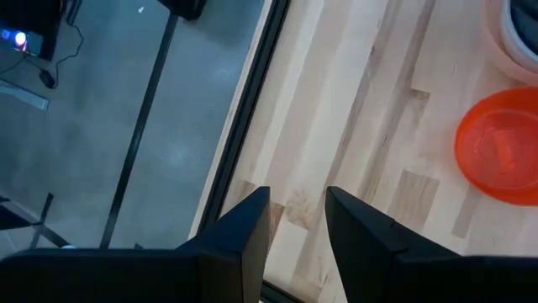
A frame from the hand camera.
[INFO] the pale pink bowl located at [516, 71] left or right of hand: right
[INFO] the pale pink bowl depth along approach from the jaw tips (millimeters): 215
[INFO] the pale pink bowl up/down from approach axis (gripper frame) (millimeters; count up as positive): +39
